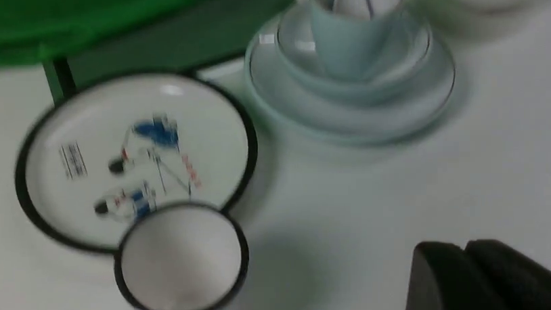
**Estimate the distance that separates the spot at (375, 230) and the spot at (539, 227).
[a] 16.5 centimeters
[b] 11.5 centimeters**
[b] 11.5 centimeters

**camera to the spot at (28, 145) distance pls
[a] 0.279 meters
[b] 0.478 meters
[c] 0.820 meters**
[b] 0.478 meters

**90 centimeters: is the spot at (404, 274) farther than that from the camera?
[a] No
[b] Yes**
[a] No

